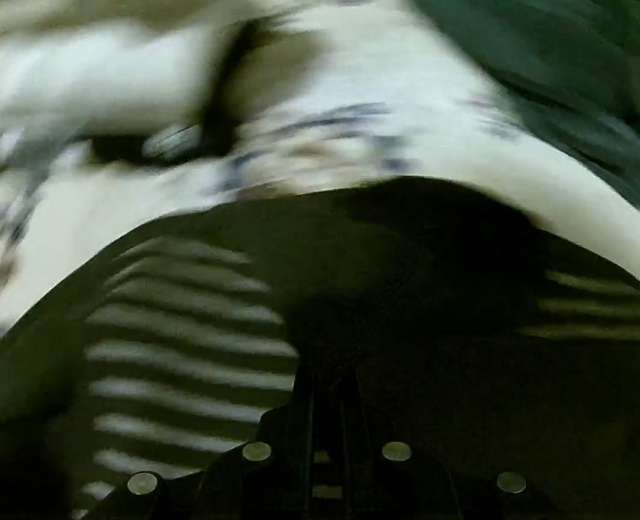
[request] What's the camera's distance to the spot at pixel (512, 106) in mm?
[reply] 276 mm
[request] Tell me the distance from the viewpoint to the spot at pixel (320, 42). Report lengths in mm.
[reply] 325 mm
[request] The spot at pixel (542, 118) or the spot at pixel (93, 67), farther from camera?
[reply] The spot at pixel (542, 118)
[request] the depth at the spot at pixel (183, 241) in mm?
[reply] 204 mm
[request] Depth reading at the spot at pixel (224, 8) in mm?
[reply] 240 mm
